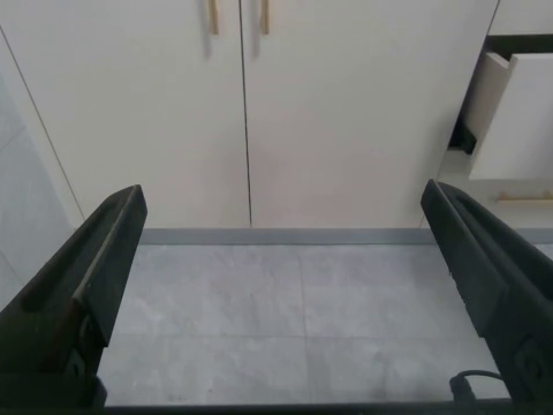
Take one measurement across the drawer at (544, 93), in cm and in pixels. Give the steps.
Real size ≈ 24.7 cm
Edges: (544, 42), (544, 178)
Size in pixels = 178 - 42 = 136 px
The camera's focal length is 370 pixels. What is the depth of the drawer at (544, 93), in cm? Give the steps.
Distance = focal length * real size / size in pixels = 370 * 24.7 / 136 = 67.2 cm
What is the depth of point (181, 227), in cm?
91.5
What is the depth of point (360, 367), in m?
0.76
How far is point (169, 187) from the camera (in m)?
0.83
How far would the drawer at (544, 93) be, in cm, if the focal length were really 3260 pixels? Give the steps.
Distance = focal length * real size / size in pixels = 3260 * 24.7 / 136 = 592.1 cm
